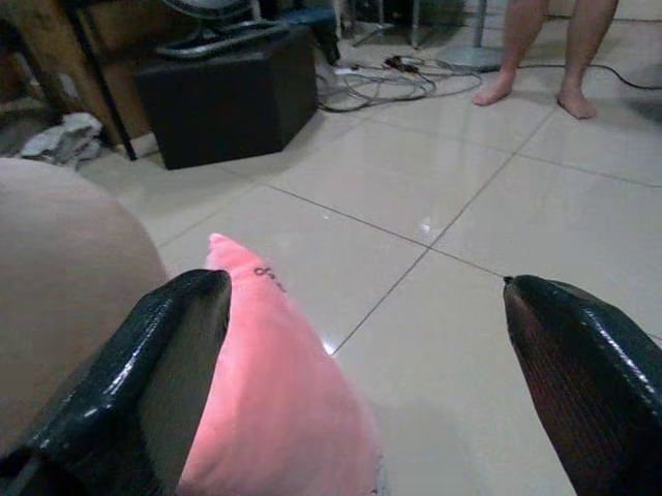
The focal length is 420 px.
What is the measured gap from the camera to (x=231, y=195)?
3.691ft

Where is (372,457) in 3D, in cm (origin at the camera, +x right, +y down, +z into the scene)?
(4.1, 22.7, 45.6)

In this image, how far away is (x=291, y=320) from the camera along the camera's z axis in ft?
1.24

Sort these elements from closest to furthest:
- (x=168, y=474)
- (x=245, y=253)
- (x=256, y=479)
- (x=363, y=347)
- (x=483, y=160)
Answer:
(x=168, y=474) < (x=256, y=479) < (x=245, y=253) < (x=363, y=347) < (x=483, y=160)

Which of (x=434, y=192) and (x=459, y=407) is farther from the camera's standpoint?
(x=434, y=192)

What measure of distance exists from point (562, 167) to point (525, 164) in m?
0.09

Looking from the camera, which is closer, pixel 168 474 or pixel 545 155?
pixel 168 474

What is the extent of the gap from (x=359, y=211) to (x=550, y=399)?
963 mm

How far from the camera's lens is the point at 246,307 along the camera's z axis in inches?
13.66

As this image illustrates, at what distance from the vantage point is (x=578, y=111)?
1.36 m

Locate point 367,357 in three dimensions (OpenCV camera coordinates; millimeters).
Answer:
(56, 188, 727)

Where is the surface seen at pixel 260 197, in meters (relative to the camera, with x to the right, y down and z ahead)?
(-0.197, -0.133, 1.111)

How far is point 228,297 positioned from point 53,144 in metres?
1.46

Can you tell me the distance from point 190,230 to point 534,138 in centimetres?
103.0

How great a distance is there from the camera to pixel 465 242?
3.070ft

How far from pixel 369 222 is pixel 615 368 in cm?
94.4

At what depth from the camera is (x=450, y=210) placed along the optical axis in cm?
102.1

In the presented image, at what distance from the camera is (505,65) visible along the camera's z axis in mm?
1455

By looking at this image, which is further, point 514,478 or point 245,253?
point 514,478

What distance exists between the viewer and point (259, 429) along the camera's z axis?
0.29 meters

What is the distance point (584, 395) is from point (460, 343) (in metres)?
0.71

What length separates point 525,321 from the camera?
0.09m

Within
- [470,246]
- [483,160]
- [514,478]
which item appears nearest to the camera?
[514,478]
